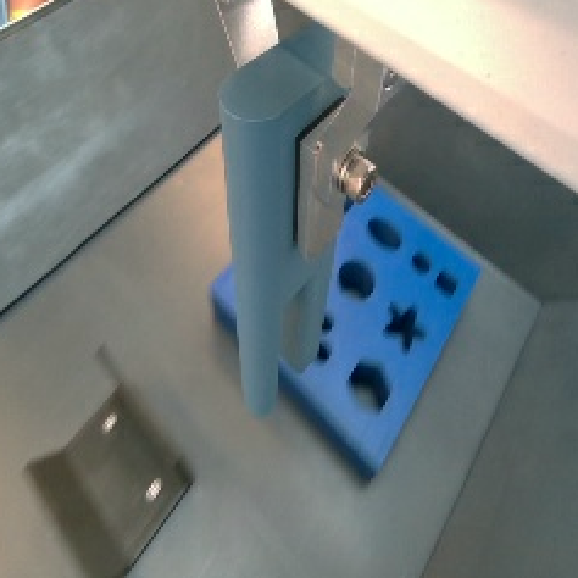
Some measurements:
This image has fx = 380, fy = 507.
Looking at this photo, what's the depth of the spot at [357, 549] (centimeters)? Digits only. 37.5
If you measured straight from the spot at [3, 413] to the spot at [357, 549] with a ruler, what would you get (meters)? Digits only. 0.395
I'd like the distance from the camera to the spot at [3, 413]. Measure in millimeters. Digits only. 408
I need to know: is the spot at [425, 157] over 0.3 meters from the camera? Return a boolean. True
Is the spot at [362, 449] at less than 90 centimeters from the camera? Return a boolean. True
